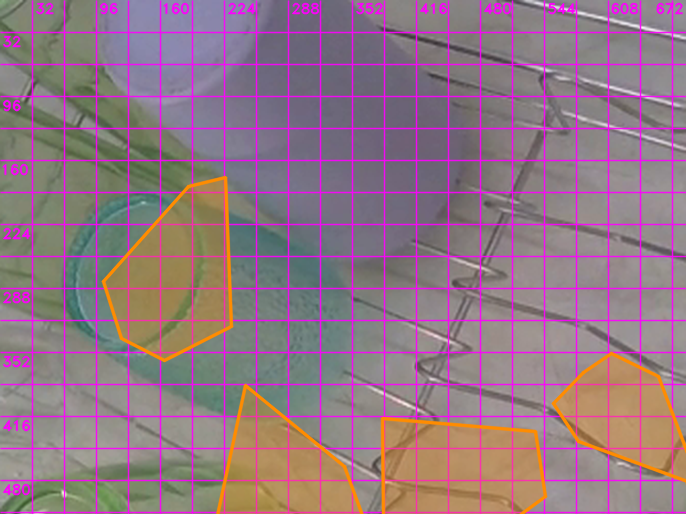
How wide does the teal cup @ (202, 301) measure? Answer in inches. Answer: 2.5 inches
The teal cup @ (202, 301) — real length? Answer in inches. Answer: 4.5 inches
